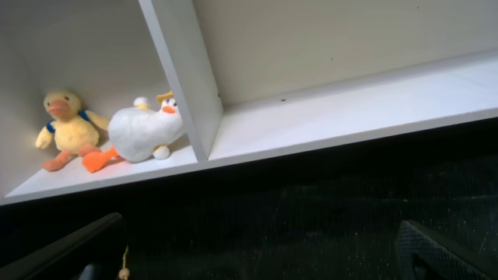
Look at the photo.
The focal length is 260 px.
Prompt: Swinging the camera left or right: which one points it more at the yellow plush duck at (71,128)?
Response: Left

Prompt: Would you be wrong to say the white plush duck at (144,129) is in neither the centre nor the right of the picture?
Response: No

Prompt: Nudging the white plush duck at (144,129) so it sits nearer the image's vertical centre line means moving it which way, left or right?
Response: Right

